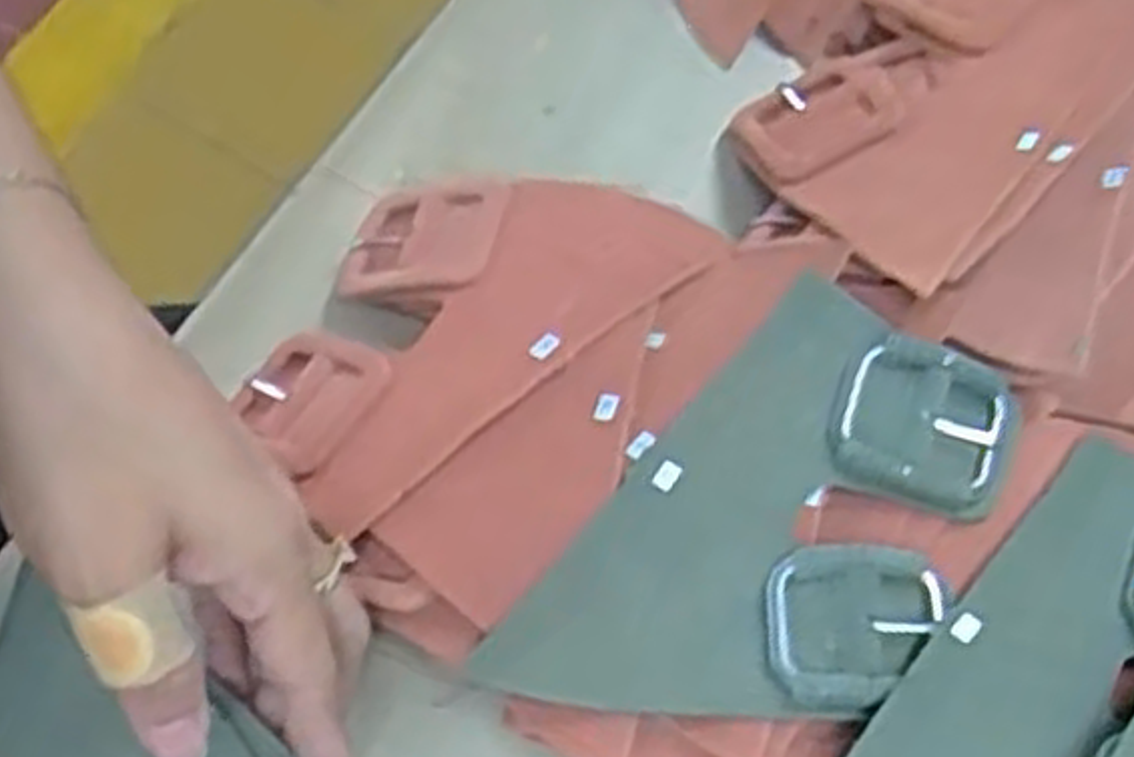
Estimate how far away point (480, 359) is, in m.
0.422
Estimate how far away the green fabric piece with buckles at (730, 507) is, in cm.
36.3
